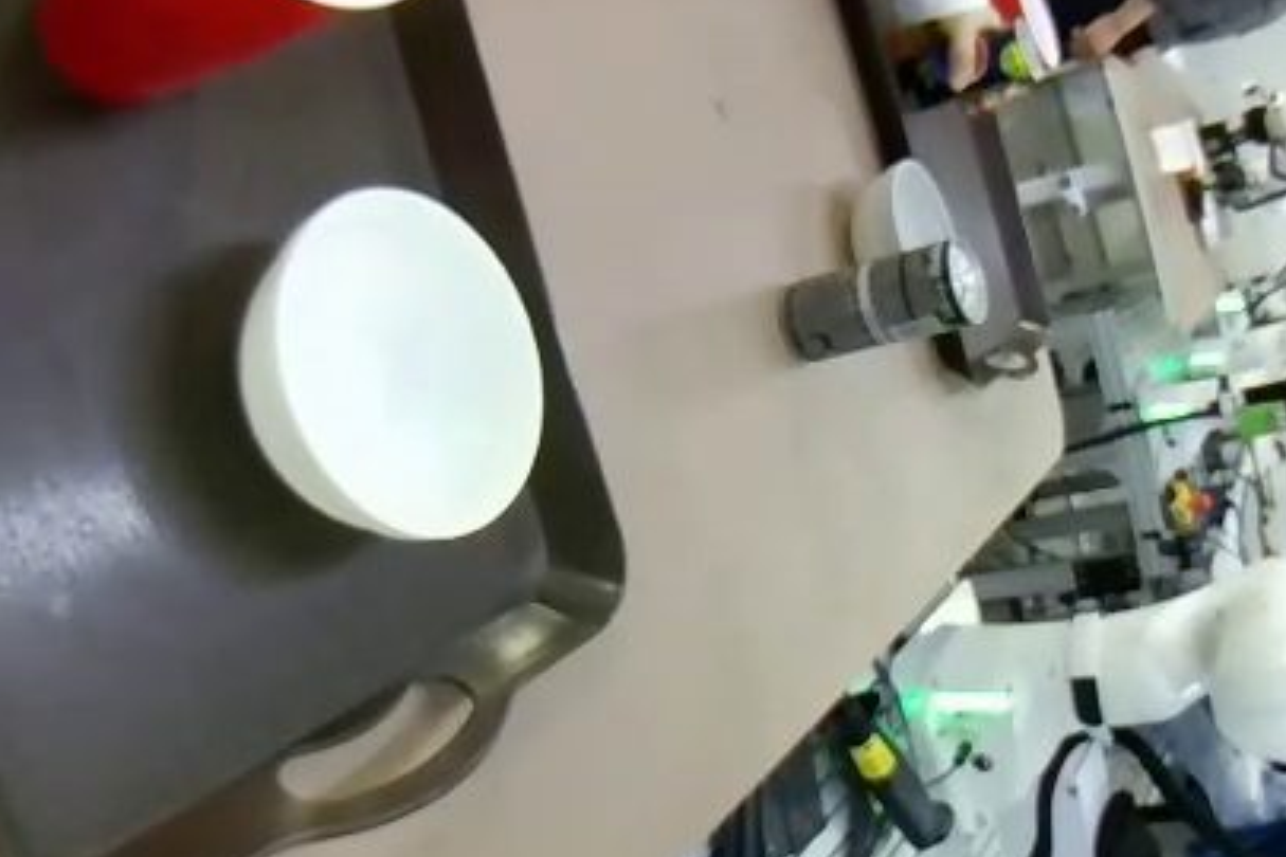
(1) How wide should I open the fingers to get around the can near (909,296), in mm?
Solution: about 48 millimeters
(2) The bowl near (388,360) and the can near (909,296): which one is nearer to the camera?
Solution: the bowl
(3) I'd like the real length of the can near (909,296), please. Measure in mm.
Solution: about 120 millimeters
